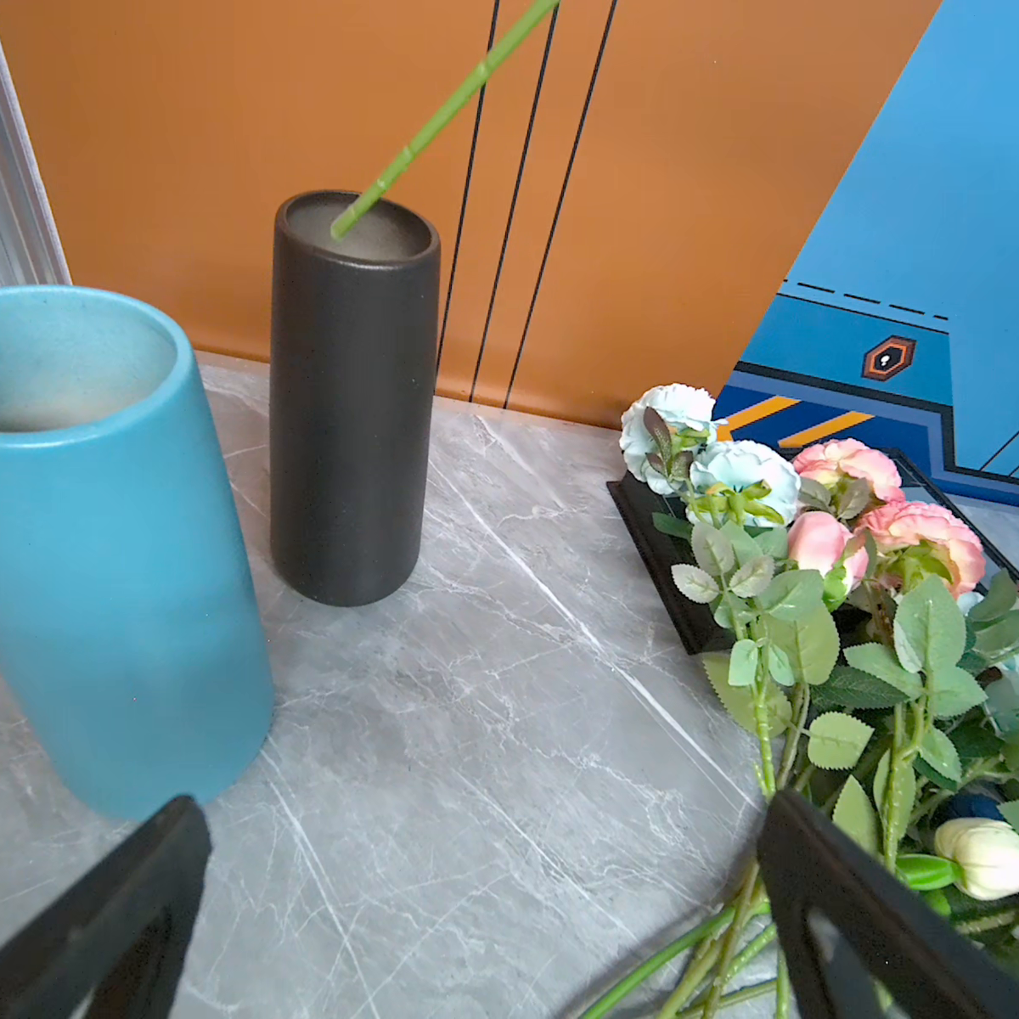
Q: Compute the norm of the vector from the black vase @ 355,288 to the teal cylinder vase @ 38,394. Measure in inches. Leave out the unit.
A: 4.4
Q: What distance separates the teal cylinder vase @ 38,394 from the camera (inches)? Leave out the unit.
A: 7.1
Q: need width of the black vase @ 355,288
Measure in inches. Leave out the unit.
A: 3.0
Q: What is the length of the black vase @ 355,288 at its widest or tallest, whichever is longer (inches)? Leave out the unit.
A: 8.1
